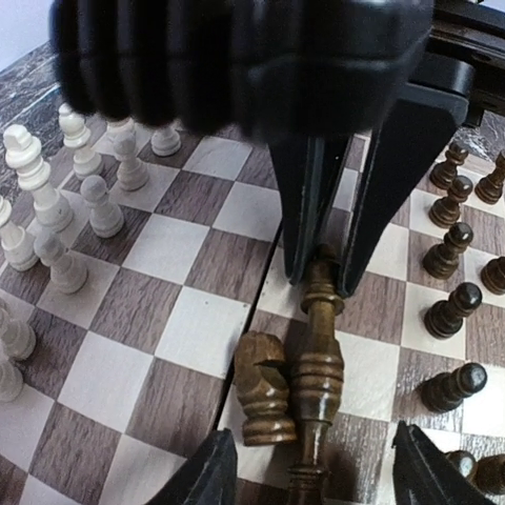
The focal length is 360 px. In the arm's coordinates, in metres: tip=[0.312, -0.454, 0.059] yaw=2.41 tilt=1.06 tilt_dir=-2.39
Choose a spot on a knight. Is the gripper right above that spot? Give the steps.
Knight: pixel (264, 388)
Spot straight below the gripper: (311, 448)
Error right in the picture ≈ -0.015 m
Error up in the picture ≈ 0.018 m
Picture right, in the arm's axes = (cos(yaw), sin(yaw)) = (cos(2.41), sin(2.41)) = (-0.744, 0.668)
Picture up, in the arm's axes = (-sin(yaw), cos(yaw)) = (-0.668, -0.744)
Move = error right × picture right + error up × picture up = -0.015 × (-0.744, 0.668) + 0.018 × (-0.668, -0.744) = (-0.001, -0.023) m
New position = tip + move = (0.312, -0.454) + (-0.001, -0.023) = (0.311, -0.477) m
Distance to move = √((-0.001)² + (-0.023)²) = 0.023 m
Lined up (within 0.02 m)? 0.023 ≥ 0.02, so no
